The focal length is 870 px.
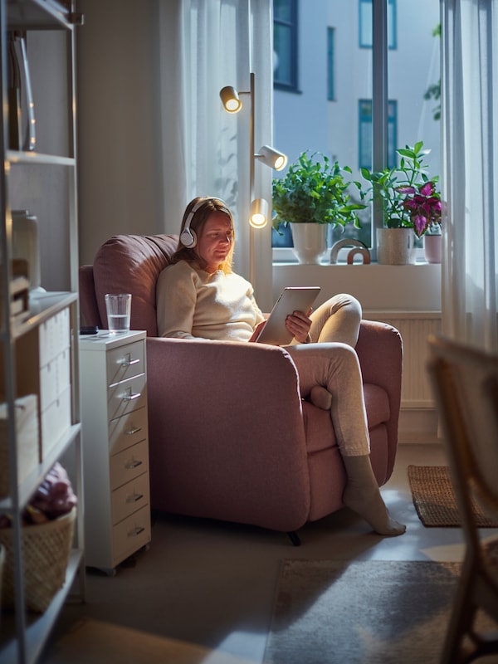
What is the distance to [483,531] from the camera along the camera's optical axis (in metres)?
2.87

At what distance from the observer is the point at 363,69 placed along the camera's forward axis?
14.2ft

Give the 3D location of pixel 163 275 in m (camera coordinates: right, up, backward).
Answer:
(-0.30, 0.20, -3.05)

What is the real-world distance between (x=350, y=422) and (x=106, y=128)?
1989 millimetres

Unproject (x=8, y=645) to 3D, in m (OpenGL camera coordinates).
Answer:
(-0.50, -0.65, -1.80)

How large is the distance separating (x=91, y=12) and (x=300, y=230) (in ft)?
4.50

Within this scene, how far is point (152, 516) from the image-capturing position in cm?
296

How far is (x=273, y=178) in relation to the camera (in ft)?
13.9

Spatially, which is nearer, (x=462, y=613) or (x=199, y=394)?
(x=462, y=613)

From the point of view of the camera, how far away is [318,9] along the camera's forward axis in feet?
14.1

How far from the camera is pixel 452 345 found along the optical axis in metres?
1.43

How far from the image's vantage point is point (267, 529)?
2.88 metres

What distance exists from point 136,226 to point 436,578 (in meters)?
2.24

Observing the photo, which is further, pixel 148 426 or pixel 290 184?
pixel 290 184

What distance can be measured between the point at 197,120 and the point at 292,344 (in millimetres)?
1267

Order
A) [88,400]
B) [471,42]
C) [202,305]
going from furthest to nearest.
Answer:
[471,42] → [202,305] → [88,400]

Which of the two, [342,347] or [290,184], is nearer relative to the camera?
[342,347]

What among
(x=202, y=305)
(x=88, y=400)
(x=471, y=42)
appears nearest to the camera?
(x=88, y=400)

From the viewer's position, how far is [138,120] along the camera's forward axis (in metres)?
4.01

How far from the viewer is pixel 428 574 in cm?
248

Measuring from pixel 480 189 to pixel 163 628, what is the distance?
2.54 metres

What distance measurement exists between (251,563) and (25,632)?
3.19 feet

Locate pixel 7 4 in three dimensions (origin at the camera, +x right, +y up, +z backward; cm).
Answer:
(-53, 72, -191)
